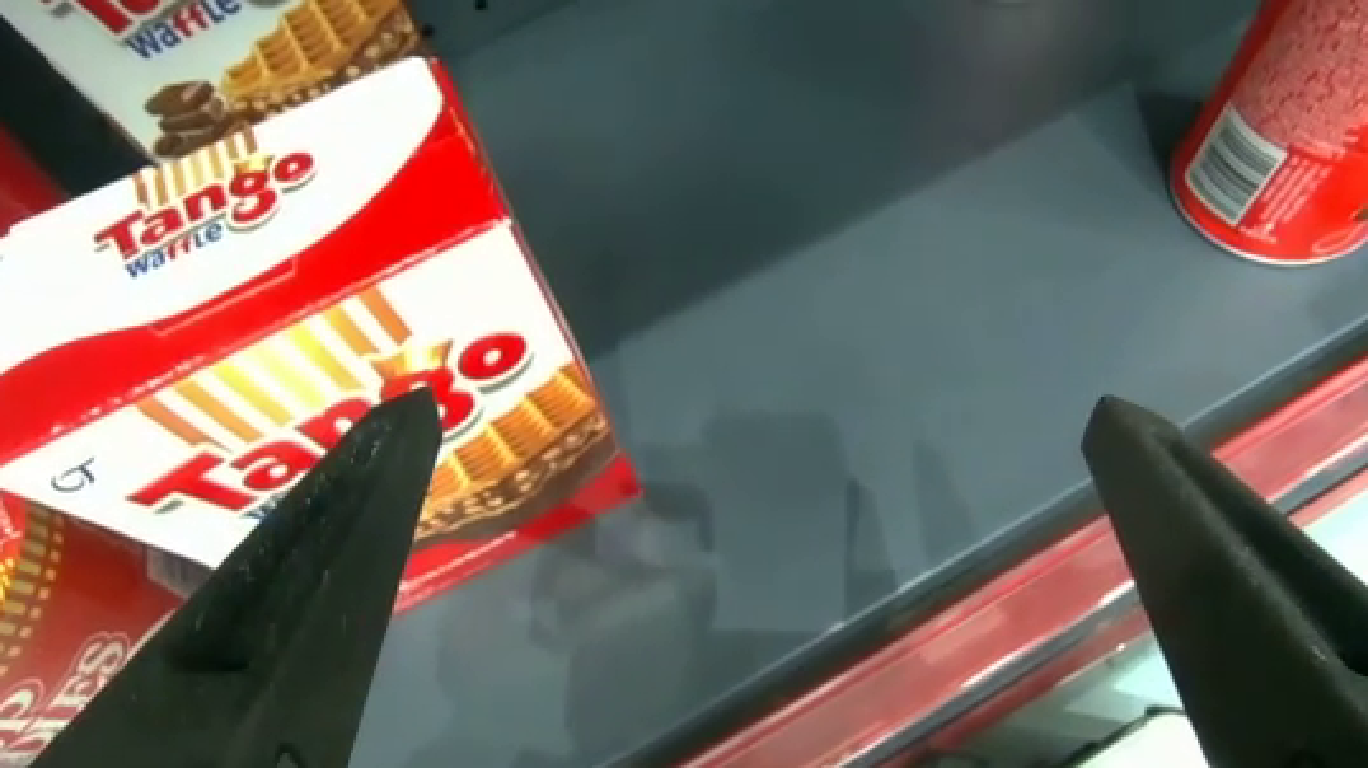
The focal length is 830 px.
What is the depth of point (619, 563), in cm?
26.2
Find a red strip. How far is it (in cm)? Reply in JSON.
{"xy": [982, 631], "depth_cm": 25.8}
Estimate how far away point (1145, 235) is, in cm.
28.6
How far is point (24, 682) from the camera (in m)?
0.179
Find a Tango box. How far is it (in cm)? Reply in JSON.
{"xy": [265, 331], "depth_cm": 14.0}
